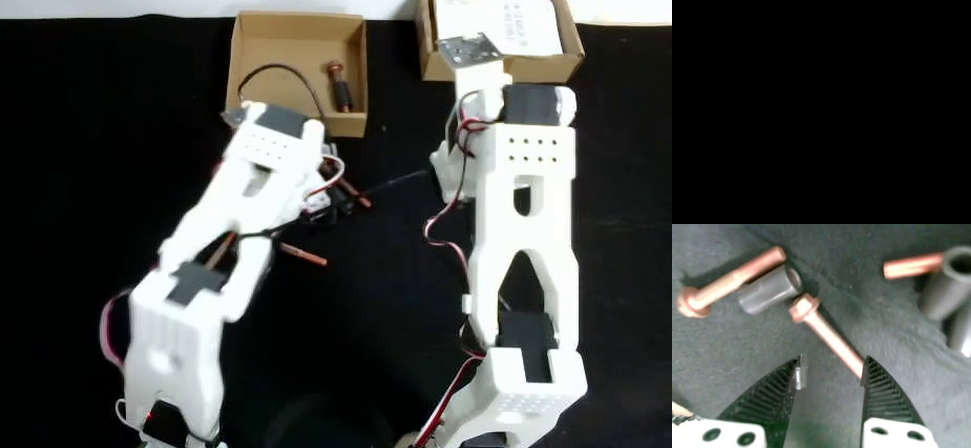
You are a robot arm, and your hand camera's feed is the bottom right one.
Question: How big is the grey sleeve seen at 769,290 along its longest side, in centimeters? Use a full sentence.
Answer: The actual length of the grey sleeve seen at 769,290 is close to 3.9 cm.

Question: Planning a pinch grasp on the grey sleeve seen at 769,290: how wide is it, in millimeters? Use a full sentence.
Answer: Measured across, the grey sleeve seen at 769,290 comes to 17 mm.

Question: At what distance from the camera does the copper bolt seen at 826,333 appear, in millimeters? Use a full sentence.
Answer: From the lens, the copper bolt seen at 826,333 is about 131 mm away.

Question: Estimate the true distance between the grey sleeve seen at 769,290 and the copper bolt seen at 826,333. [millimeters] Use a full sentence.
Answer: As the crow flies, the grey sleeve seen at 769,290 to the copper bolt seen at 826,333 is 42 mm.

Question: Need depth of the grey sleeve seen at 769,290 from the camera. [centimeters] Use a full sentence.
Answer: Seen from the camera, the grey sleeve seen at 769,290 lies at a depth of 11.9 cm.

